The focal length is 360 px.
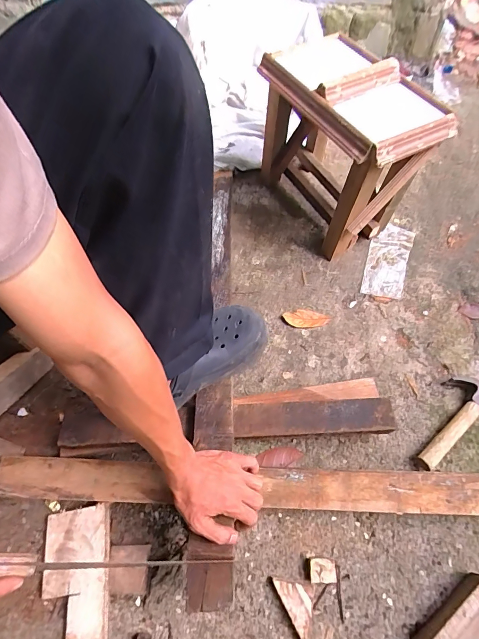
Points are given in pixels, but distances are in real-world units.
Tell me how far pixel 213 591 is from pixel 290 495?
0.165 m

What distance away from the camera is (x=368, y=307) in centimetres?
81.1

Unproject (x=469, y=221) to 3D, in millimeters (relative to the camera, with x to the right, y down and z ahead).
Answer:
(626, -266, 978)

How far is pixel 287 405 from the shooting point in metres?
0.616

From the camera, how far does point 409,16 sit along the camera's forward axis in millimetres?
1438

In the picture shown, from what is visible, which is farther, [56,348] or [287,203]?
[287,203]

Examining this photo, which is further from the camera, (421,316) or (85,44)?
(421,316)

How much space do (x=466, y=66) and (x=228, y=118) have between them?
1114mm

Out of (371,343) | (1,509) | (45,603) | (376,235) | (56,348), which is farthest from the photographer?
(376,235)

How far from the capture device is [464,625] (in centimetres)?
49.8

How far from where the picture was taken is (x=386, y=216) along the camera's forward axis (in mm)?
892

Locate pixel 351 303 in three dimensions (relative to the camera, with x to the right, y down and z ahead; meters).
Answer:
(0.256, -0.036, 0.816)

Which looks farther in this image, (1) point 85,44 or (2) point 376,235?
(2) point 376,235

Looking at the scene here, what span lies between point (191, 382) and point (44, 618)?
40.4 cm

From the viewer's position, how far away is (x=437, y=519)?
0.599 metres

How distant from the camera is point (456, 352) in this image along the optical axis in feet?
2.498

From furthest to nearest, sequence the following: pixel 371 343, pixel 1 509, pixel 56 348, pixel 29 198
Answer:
1. pixel 371 343
2. pixel 1 509
3. pixel 56 348
4. pixel 29 198

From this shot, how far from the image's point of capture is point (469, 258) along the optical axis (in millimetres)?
901

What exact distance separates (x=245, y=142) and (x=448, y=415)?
87.3cm

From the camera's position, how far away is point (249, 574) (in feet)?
1.828

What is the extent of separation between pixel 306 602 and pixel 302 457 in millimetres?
205

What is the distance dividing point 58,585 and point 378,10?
1921 mm

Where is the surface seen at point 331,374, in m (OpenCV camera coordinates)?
(0.185, 0.111, 0.726)
